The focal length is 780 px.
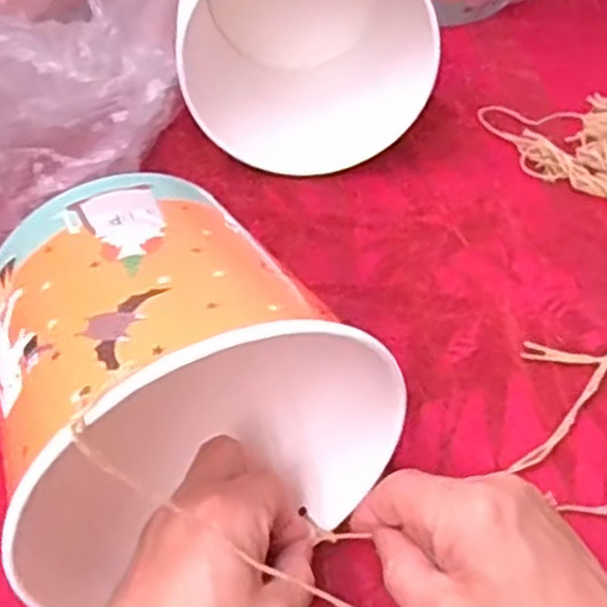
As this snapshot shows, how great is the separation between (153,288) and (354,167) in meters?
0.30

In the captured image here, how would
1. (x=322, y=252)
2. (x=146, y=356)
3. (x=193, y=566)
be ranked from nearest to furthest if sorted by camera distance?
1. (x=146, y=356)
2. (x=193, y=566)
3. (x=322, y=252)

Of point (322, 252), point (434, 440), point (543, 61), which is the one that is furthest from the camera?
point (543, 61)

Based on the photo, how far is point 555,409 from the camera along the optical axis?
0.44 meters

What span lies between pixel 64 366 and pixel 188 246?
0.224 ft

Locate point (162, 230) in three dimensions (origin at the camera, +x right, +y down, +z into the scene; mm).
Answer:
(-58, -30, 319)

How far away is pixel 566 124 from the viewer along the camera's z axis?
24.08 inches

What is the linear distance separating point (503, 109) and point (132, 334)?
440 mm

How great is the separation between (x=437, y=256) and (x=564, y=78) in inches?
10.77

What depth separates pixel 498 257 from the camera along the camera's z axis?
51.6cm

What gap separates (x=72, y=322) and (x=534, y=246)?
0.34 meters

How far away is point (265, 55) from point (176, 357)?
0.40m

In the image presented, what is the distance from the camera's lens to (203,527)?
0.30 meters

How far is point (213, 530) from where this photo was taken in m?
0.30

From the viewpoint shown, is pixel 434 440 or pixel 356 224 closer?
pixel 434 440

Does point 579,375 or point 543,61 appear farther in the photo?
point 543,61

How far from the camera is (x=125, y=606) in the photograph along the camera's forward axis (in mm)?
295

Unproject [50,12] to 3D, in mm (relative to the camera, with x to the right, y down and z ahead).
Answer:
(-209, -240, 634)

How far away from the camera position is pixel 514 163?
57.7 cm

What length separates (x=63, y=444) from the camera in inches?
9.77

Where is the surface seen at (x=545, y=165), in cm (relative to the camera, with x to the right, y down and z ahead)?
(17.7, -10.1, 56.8)

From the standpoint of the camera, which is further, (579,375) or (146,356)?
(579,375)

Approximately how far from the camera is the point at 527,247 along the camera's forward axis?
52.3 cm
